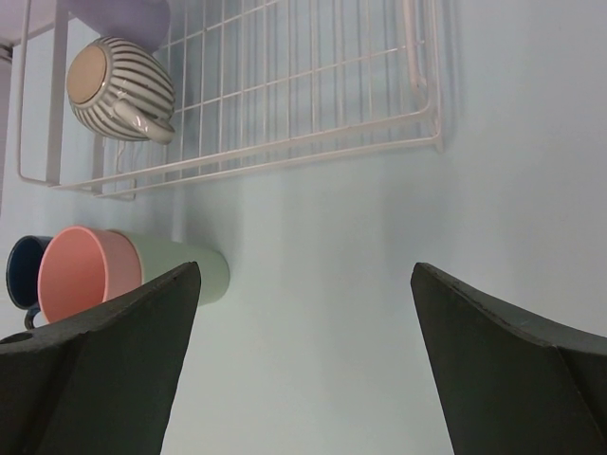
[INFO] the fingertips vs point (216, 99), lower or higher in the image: Lower
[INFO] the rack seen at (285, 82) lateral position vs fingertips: Left by 22 millimetres
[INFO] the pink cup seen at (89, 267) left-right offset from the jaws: Left by 192 millimetres
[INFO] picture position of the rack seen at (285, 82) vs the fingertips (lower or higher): Higher
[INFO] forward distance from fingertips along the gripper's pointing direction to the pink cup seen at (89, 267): 98 millimetres
